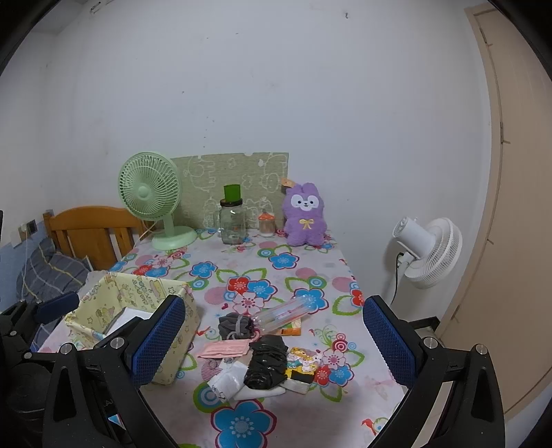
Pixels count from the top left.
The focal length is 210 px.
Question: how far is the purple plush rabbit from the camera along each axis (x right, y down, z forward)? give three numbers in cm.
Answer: [9.4, -10.1, 66.8]

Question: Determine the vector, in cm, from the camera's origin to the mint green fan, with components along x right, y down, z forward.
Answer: [-34.7, -13.8, 51.2]

